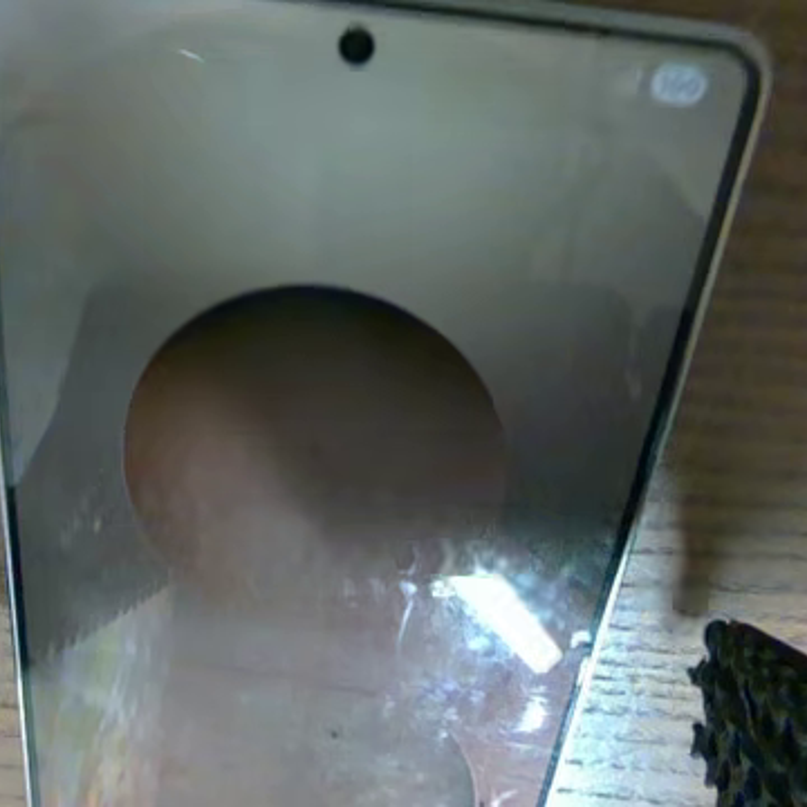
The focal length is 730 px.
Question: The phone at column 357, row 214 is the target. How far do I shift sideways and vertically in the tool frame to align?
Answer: right 1 mm; up 56 mm

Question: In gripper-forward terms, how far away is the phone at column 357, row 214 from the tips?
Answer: 10 mm

